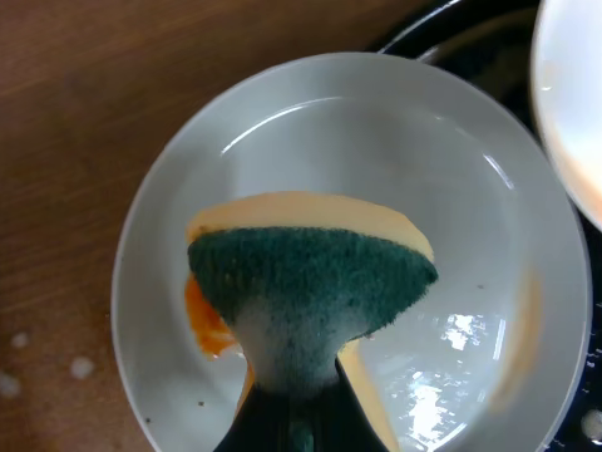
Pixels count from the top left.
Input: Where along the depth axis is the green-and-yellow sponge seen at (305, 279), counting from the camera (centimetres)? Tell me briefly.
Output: From the viewpoint of this photo, the green-and-yellow sponge seen at (305, 279) is 7.2 cm away.
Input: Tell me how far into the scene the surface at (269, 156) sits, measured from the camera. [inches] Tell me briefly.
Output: The surface at (269, 156) appears at a camera distance of 6.9 in.
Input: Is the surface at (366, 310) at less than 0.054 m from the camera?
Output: no
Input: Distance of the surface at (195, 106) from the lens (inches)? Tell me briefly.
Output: The surface at (195, 106) appears at a camera distance of 7.9 in.
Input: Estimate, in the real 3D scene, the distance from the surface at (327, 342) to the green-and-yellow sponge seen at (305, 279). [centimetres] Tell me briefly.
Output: The surface at (327, 342) and the green-and-yellow sponge seen at (305, 279) are 1.4 cm apart.
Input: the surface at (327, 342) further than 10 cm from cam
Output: no
